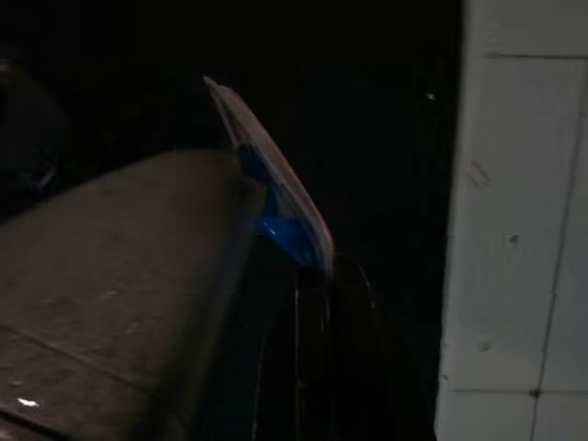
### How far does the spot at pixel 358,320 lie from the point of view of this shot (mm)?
72

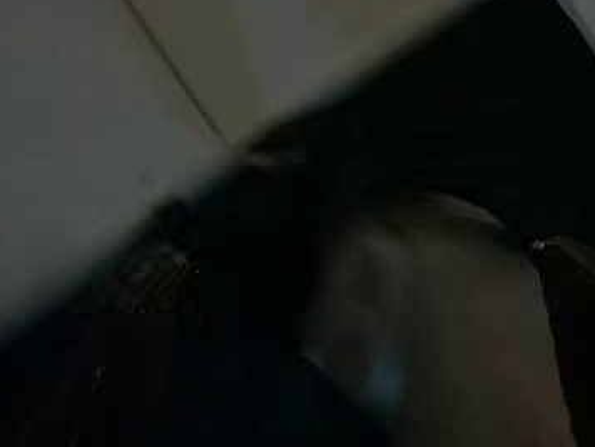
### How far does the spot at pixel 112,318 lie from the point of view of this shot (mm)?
87

